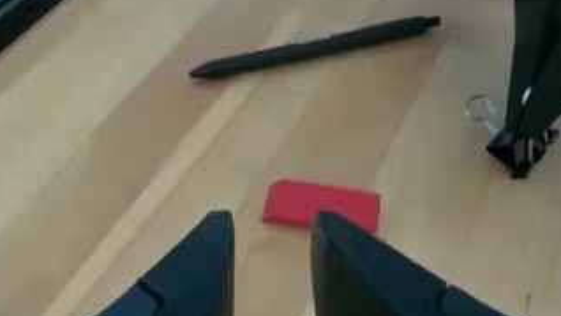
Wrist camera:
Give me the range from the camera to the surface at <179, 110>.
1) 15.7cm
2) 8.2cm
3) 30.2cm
3
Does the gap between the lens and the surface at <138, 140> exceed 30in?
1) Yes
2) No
2
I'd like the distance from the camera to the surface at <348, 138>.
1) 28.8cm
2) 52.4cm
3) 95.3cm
1
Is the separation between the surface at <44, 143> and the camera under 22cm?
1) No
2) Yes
1
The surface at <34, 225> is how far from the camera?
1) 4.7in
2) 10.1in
2
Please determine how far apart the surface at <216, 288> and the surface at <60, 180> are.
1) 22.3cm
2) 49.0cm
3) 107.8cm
1
